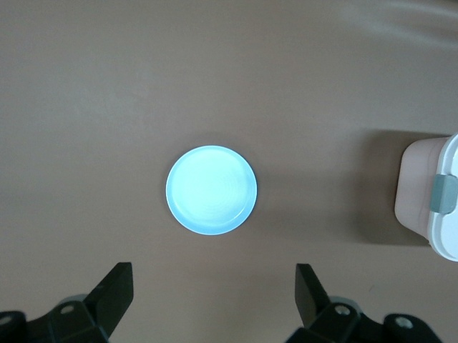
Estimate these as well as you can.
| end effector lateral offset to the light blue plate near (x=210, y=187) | left 3cm |
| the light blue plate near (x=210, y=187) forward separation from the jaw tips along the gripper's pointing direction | 42cm |
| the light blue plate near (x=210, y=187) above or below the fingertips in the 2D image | above |
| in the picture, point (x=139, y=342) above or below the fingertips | below |
